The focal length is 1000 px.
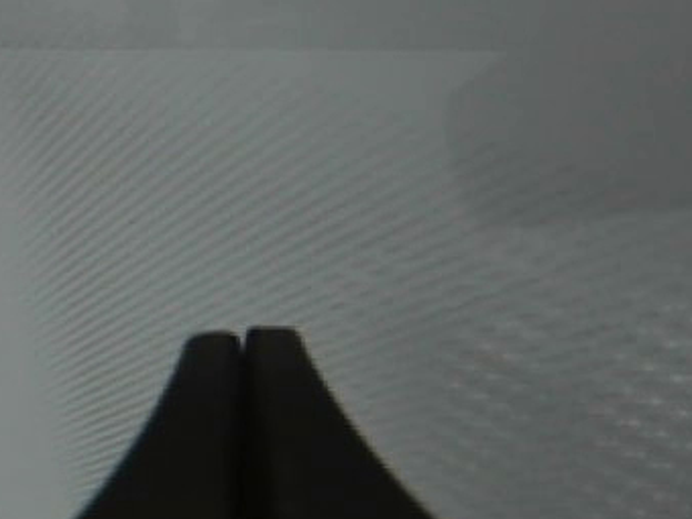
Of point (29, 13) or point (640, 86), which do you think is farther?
point (29, 13)

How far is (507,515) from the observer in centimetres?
17.0

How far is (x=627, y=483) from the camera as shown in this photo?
0.153 metres

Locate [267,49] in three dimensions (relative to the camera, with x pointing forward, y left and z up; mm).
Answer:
(144, 11, 31)

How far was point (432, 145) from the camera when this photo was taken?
0.452 feet

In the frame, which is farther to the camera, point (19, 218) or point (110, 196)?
point (19, 218)

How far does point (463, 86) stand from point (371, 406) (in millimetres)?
65

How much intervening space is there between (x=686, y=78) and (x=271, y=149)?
64 mm

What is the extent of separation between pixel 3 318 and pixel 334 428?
0.539ft

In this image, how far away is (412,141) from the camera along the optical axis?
5.49 inches

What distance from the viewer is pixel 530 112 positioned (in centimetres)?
12.7

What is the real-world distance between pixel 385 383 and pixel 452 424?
1.2 cm

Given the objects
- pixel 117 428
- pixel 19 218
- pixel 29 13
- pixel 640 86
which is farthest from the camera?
pixel 117 428

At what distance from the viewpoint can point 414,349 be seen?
0.161 m

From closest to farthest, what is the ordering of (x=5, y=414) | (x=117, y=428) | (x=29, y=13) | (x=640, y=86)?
(x=640, y=86) < (x=29, y=13) < (x=117, y=428) < (x=5, y=414)

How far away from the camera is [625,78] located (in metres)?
0.118

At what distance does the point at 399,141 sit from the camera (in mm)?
141

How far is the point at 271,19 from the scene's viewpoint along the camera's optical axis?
5.55 inches

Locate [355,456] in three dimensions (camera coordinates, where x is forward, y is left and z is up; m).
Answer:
(0.091, -0.001, -0.017)

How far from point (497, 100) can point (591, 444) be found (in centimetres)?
5.4

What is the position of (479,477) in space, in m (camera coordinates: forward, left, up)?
(0.168, -0.021, -0.035)

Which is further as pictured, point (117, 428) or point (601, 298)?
point (117, 428)

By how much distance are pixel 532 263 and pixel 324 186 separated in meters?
0.034
